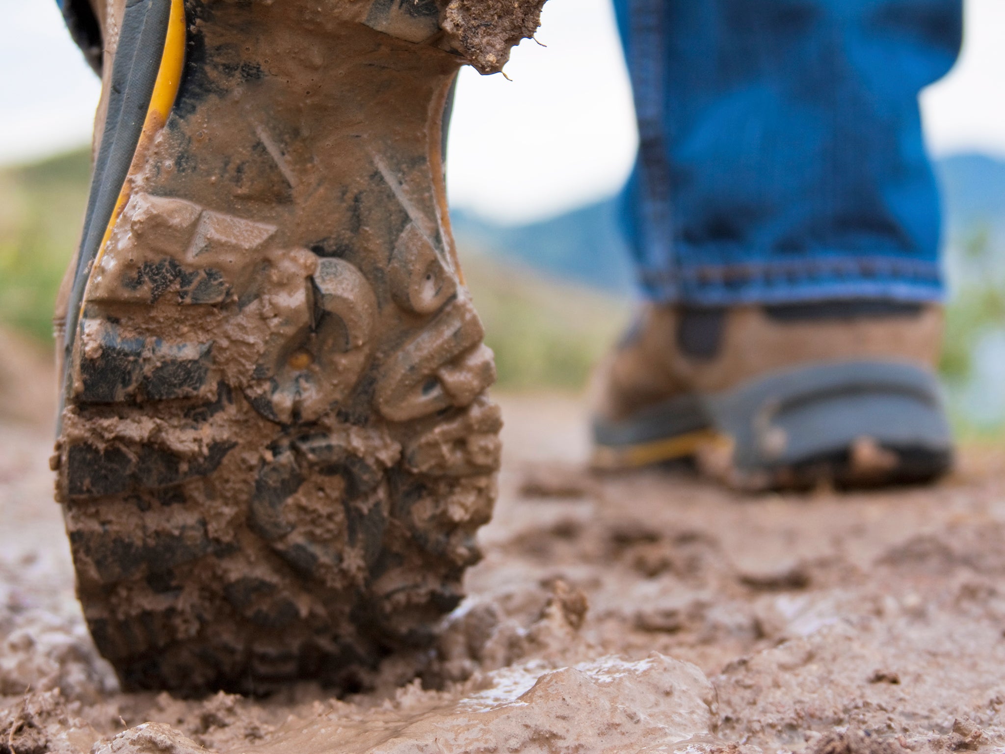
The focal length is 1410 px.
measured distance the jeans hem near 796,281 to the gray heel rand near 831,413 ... 6.8 centimeters
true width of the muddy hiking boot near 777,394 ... 9.2 centimeters
